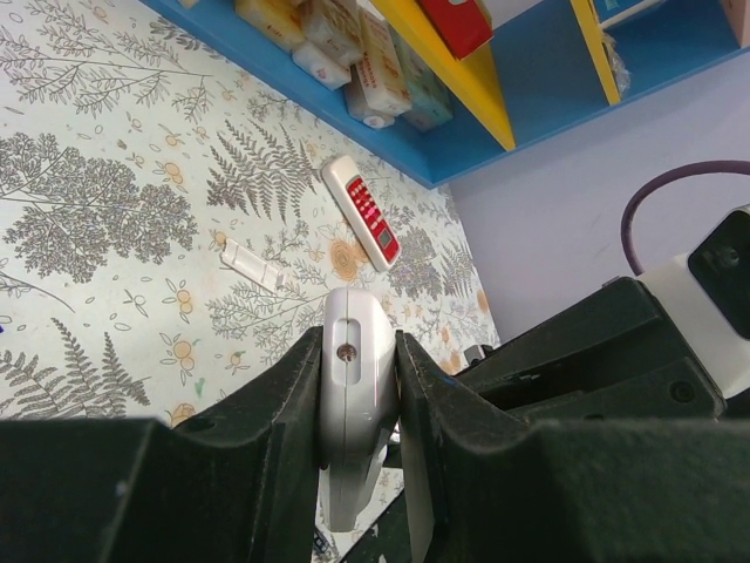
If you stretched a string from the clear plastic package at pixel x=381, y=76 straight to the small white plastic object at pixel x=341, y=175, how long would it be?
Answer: about 13.1cm
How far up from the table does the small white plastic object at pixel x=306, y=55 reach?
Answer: about 4.1cm
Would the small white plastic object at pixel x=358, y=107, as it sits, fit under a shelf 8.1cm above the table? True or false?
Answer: true
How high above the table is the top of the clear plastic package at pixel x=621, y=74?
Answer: about 28.8cm
